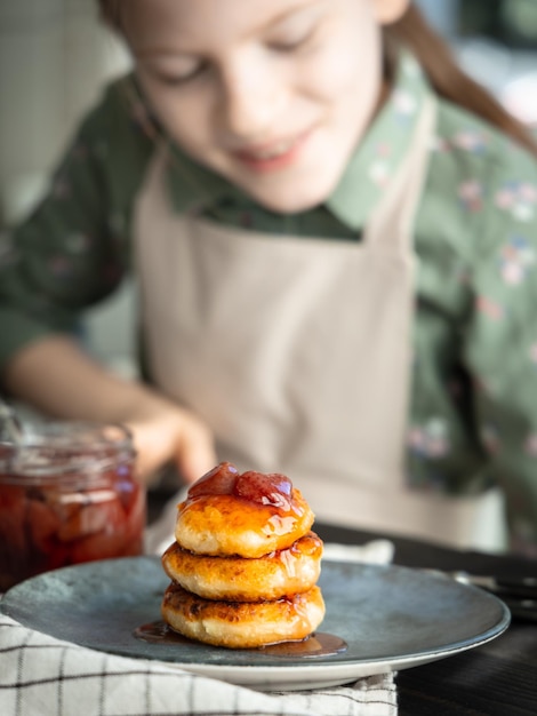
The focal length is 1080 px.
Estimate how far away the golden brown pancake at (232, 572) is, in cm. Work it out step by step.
Edge pixels: (163, 566), (322, 554)
True size ≈ 8.4 cm
Apparent size = √((322 − 163)² + (566 − 554)²) = 159 px
Depth = focal length × true size ÷ apparent size = 1080 × 8.4 ÷ 159 = 57.1 cm
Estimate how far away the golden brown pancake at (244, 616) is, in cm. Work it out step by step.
Edge pixels: (161, 615), (324, 618)
True size ≈ 8.5 cm
Apparent size = √((324 − 161)² + (618 − 615)²) = 163 px
Depth = focal length × true size ÷ apparent size = 1080 × 8.5 ÷ 163 = 56.3 cm
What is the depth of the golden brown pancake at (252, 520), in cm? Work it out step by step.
Edge pixels: (174, 531), (313, 519)
True size ≈ 7.3 cm
Apparent size = √((313 − 174)² + (531 − 519)²) = 140 px
Depth = focal length × true size ÷ apparent size = 1080 × 7.3 ÷ 140 = 56.3 cm
